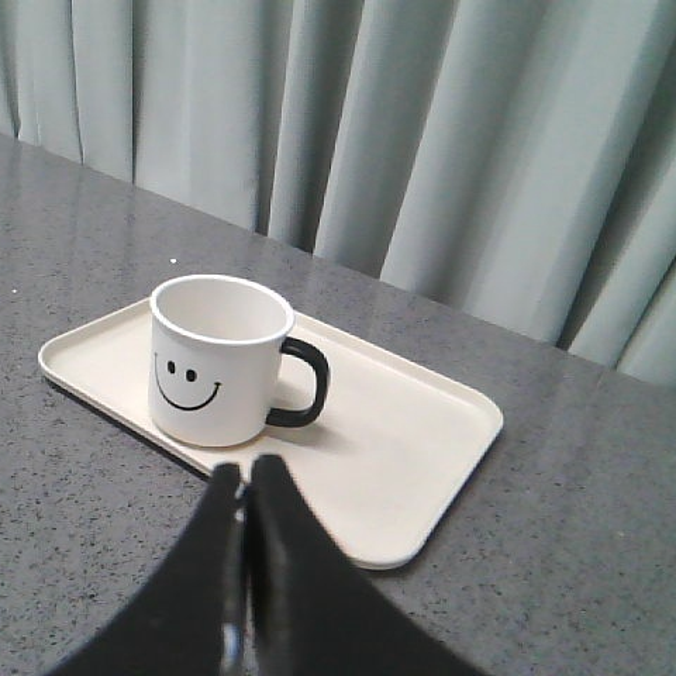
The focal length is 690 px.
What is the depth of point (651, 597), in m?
0.399
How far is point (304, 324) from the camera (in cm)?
61.5
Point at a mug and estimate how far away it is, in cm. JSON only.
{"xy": [221, 327], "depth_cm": 49.5}
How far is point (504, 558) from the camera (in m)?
0.412
